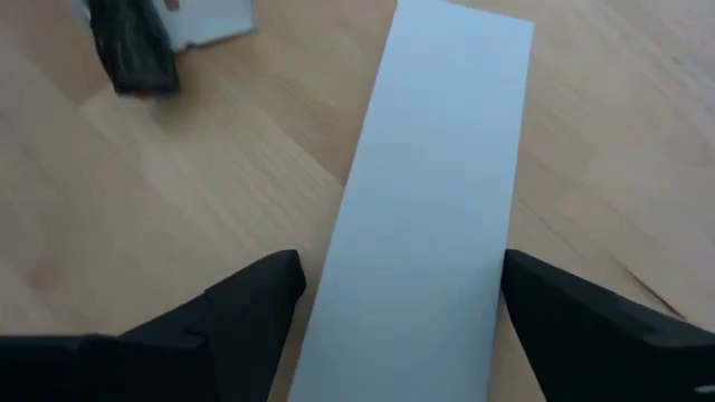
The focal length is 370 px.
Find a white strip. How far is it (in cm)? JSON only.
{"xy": [398, 344], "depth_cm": 9.8}
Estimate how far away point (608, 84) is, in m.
0.125
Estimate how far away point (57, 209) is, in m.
0.111
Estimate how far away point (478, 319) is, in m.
0.099
